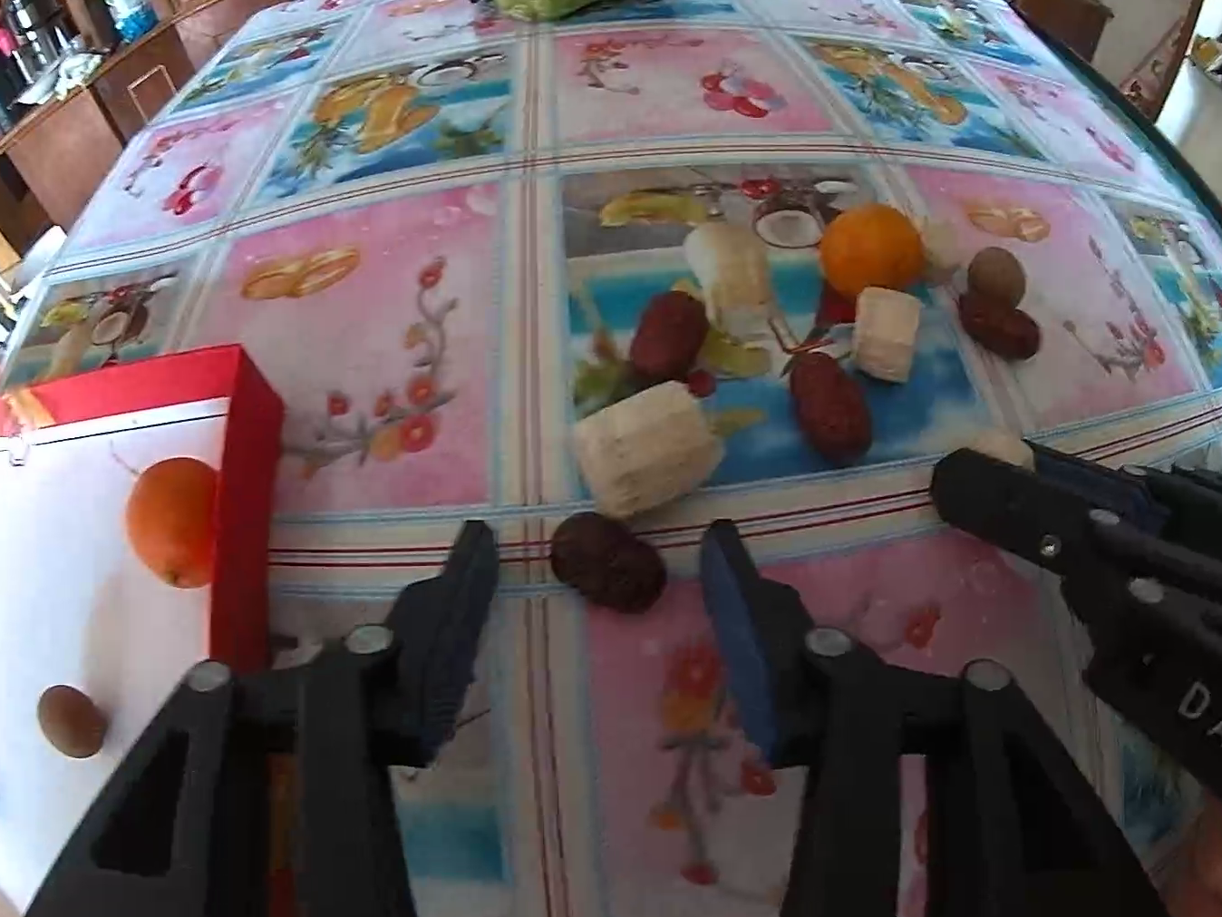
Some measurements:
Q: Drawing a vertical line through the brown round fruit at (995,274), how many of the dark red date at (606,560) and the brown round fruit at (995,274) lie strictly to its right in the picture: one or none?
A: none
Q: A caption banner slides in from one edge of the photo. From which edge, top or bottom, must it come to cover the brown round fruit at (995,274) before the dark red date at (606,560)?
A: top
